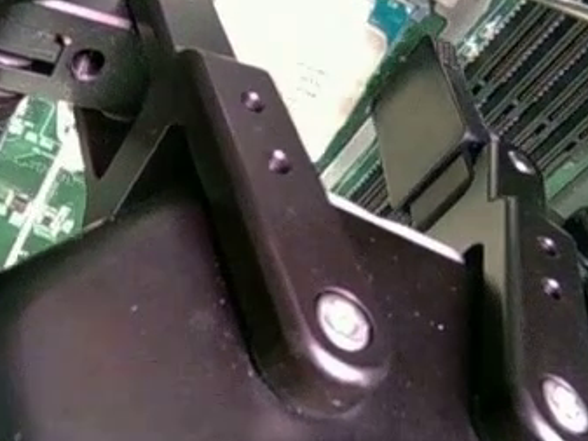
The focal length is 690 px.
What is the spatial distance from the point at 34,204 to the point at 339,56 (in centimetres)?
9.0

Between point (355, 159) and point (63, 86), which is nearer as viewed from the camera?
point (63, 86)

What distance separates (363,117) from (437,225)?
4.1 centimetres

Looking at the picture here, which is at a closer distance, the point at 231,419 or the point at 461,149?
the point at 231,419

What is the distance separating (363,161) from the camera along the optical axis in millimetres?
168

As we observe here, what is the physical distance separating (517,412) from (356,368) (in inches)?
0.92

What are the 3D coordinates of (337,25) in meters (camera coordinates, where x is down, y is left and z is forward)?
(-0.042, -0.009, 0.146)

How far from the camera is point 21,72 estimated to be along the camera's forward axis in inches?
4.36

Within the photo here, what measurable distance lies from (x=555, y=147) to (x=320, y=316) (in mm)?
114

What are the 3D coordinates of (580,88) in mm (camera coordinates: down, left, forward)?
(-30, -64, 159)

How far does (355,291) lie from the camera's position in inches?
3.12

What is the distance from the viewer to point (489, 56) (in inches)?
6.06

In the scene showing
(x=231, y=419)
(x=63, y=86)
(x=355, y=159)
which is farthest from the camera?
(x=355, y=159)

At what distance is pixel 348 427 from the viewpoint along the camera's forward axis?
76 mm

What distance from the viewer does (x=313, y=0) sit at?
143 millimetres

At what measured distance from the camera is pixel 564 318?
10.0 centimetres

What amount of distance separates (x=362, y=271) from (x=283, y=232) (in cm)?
1.1

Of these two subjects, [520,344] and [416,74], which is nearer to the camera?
[520,344]

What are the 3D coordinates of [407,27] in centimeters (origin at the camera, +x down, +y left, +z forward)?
(-4.2, -2.4, 14.8)

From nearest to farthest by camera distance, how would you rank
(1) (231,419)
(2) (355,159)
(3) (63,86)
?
(1) (231,419)
(3) (63,86)
(2) (355,159)

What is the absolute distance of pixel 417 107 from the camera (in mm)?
149

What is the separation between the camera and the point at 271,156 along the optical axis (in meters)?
0.088
